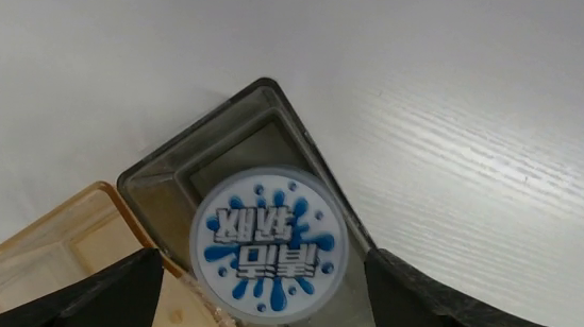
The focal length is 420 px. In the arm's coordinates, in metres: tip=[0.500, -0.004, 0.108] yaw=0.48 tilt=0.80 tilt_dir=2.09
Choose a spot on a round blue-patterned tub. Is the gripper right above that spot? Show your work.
Round blue-patterned tub: pixel (268, 245)
Spot straight below the gripper: (264, 249)
Error right in the picture: about 0.002 m
Error up in the picture: about 0.001 m
Picture right, in the arm's axes = (cos(yaw), sin(yaw)) = (cos(0.48), sin(0.48)) = (0.887, 0.462)
Picture up, in the arm's axes = (-sin(yaw), cos(yaw)) = (-0.462, 0.887)
Move = error right * picture right + error up * picture up = 0.002 * (0.887, 0.462) + 0.001 * (-0.462, 0.887) = (0.001, 0.002) m
New position = tip + move = (0.500, -0.004) + (0.001, 0.002) = (0.501, -0.002) m
Length of the move = sqrt(0.001^2 + 0.002^2) = 0.002 m
Lined up (within 0.02 m)? 0.002 < 0.02, so yes
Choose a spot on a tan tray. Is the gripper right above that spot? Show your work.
Tan tray: pixel (62, 259)
Spot straight below the gripper: (264, 249)
Error right in the picture: about -0.121 m
Error up in the picture: about -0.017 m
Picture right, in the arm's axes = (cos(yaw), sin(yaw)) = (cos(0.48), sin(0.48)) = (0.887, 0.462)
Picture up, in the arm's axes = (-sin(yaw), cos(yaw)) = (-0.462, 0.887)
Move = error right * picture right + error up * picture up = -0.121 * (0.887, 0.462) + (-0.017) * (-0.462, 0.887) = (-0.099, -0.071) m
New position = tip + move = (0.500, -0.004) + (-0.099, -0.071) = (0.401, -0.075) m
Length of the move = sqrt((-0.099)^2 + (-0.071)^2) = 0.122 m
Lined up (within 0.02 m)? 0.122 >= 0.02, so no
